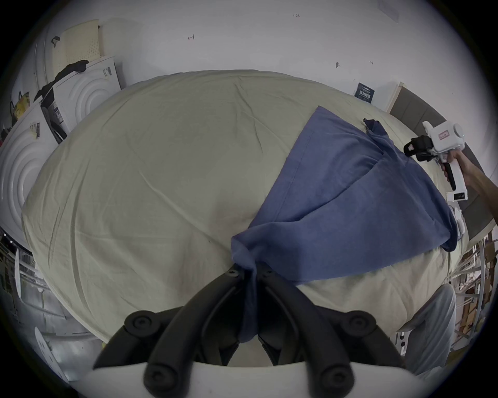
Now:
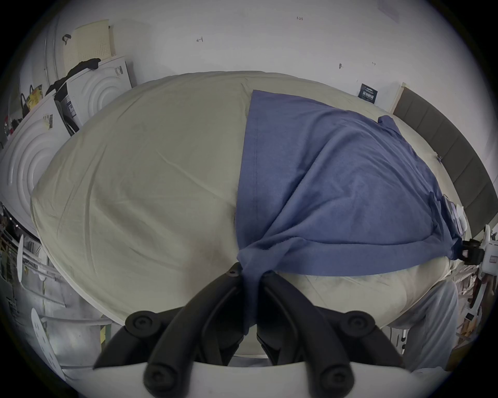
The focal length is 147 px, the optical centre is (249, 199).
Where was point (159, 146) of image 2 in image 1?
[142, 164]
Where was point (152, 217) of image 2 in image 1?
[139, 261]
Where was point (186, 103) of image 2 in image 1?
[174, 109]
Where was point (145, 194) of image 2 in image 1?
[129, 230]
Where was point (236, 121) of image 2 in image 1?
[229, 131]
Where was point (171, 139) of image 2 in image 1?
[155, 155]
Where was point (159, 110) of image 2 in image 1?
[144, 117]
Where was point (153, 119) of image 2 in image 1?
[137, 129]
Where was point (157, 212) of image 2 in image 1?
[144, 254]
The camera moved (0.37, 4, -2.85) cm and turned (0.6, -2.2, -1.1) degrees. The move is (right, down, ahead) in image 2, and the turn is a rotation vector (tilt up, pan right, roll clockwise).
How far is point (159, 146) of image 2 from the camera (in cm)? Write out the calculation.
Match in image 1: (142, 164)
Lens distortion: too large to triangulate
Estimated depth ≈ 21.4 cm
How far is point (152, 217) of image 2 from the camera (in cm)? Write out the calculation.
Match in image 1: (139, 261)
Lens distortion: too large to triangulate
Estimated depth ≈ 14.3 cm
